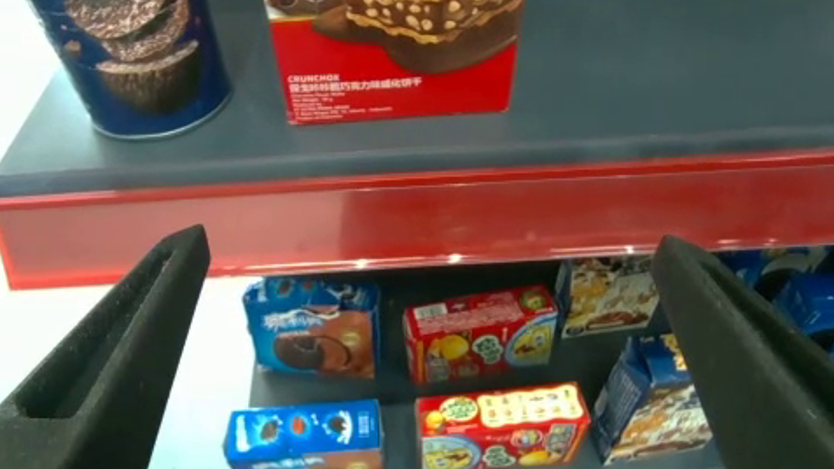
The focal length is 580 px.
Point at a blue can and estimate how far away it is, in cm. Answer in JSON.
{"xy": [123, 41], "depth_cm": 22.1}
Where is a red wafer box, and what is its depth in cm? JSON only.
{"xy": [392, 34], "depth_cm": 22.1}
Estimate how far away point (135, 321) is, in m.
0.10
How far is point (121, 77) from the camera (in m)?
0.23
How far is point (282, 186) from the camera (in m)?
0.24
